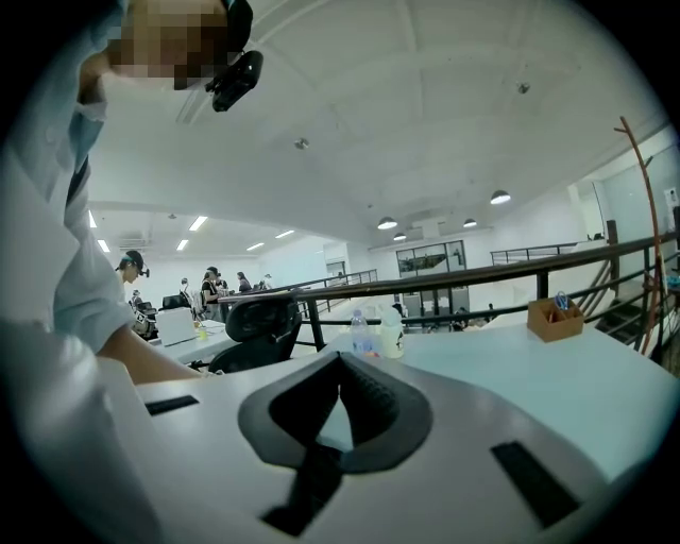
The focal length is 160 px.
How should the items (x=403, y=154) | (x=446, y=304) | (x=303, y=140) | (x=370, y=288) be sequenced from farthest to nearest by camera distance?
(x=446, y=304) > (x=403, y=154) > (x=303, y=140) > (x=370, y=288)

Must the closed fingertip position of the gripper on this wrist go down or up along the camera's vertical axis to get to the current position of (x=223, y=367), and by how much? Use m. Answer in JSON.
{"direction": "down", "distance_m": 0.219}

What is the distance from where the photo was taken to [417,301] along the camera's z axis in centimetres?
814.6

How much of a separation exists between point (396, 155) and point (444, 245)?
469.3cm

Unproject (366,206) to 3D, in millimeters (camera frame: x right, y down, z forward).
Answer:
(795, -2252, 5315)

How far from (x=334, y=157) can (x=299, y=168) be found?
79.1 centimetres

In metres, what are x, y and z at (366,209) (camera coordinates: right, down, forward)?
(0.818, -2.204, 5.490)

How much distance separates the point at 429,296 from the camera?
805.6 cm

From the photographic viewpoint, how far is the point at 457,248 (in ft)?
19.774

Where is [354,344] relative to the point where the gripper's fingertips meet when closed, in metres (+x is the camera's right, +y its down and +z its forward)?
(0.049, 0.224, 0.462)

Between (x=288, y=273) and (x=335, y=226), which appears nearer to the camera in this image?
(x=335, y=226)

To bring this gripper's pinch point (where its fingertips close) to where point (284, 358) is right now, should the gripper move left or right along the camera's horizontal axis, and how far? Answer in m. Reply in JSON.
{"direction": "left", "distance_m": 0.276}

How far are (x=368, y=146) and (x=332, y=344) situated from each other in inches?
142.59

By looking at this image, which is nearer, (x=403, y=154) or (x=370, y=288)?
(x=370, y=288)

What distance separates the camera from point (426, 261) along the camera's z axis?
255.88 inches

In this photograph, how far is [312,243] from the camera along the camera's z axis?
581.7 centimetres

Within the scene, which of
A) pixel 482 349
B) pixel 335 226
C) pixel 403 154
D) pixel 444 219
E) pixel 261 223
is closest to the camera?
pixel 482 349

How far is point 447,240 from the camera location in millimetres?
6127

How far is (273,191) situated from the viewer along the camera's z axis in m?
2.624

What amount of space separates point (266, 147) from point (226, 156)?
862mm

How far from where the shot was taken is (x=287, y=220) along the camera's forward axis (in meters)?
2.984

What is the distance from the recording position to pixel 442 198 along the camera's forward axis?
196.76 inches

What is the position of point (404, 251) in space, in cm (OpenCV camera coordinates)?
(273.2, -89.2, 686.3)

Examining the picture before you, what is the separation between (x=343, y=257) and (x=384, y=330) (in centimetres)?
537.0

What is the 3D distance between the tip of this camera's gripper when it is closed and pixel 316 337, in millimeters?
1093

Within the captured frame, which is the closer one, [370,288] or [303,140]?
[370,288]

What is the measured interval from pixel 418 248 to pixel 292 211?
18.331 feet
